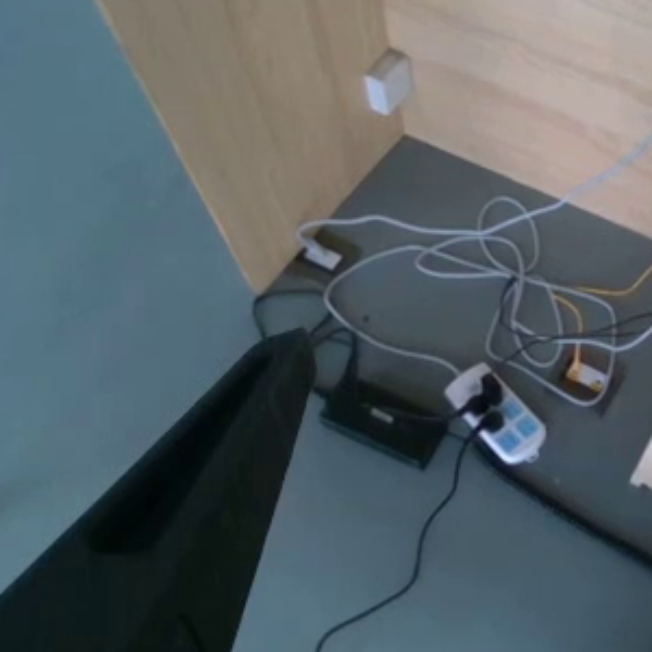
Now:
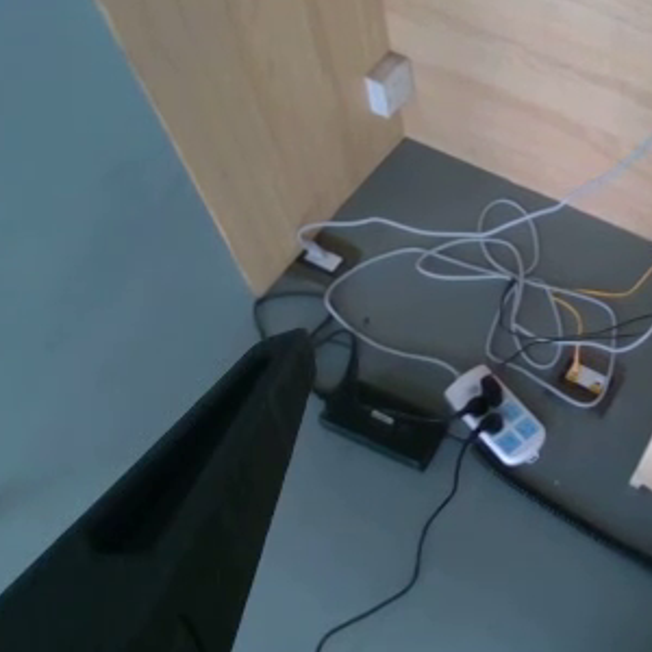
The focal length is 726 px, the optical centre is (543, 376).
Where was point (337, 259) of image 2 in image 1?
[337, 257]
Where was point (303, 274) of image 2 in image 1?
[302, 273]
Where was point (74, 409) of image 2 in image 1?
[74, 408]
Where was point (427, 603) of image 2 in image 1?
[427, 602]
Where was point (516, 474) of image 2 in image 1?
[516, 473]
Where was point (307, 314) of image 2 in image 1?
[307, 312]
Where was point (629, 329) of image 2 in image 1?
[629, 327]
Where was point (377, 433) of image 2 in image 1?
[377, 432]
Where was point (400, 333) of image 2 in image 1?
[400, 332]
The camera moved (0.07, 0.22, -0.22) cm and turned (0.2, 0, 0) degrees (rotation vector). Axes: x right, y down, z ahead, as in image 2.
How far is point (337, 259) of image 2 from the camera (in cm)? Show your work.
In image 1: (337, 257)
Lens distortion: small
Corrected for the turn = (337, 257) rotated by (-0.2, 0, 0) degrees = (337, 260)
Disparity in y = 260 - 259 = 1 px, too small to triangulate
Depth ~ 120.4 cm
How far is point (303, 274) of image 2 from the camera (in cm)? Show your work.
In image 1: (302, 273)
Lens distortion: small
Corrected for the turn = (302, 273) rotated by (-0.2, 0, 0) degrees = (302, 276)
Disparity in y = 276 - 274 = 2 px, too small to triangulate
Depth ~ 120.4 cm
